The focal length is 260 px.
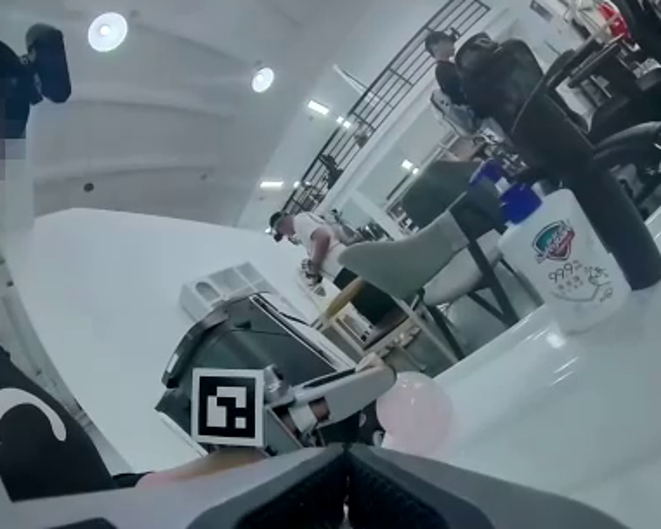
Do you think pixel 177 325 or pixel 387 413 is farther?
pixel 177 325

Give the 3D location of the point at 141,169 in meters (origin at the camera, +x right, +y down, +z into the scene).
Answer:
(-3.800, -2.062, 4.736)

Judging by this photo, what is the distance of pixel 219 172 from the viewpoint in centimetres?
631.6

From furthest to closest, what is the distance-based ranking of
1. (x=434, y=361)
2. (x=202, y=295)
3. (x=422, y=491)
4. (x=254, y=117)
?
(x=254, y=117), (x=202, y=295), (x=434, y=361), (x=422, y=491)

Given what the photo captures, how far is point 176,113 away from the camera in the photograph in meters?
4.595

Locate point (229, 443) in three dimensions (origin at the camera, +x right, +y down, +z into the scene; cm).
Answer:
(-8.3, 13.8, 17.1)

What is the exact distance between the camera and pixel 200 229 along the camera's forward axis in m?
3.582

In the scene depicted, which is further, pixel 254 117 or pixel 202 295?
pixel 254 117

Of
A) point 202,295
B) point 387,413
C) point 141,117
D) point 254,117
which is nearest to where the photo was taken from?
point 387,413

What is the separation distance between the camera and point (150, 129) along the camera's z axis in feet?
14.410

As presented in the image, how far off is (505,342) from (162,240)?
3542mm

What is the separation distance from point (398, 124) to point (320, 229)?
4.630 metres

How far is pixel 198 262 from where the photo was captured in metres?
3.081

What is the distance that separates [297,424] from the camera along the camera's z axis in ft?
0.660

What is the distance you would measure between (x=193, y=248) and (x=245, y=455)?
3.465 meters

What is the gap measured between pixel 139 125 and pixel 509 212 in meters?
6.039

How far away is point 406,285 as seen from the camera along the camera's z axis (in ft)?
2.835

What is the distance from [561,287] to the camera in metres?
0.169

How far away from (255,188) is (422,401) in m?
7.783

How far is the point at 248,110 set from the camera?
5.659 meters

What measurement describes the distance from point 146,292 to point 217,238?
4.922ft

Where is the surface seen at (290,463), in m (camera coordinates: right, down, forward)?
(-0.015, 0.068, 0.074)

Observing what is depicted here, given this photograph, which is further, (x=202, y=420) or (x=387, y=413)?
(x=387, y=413)
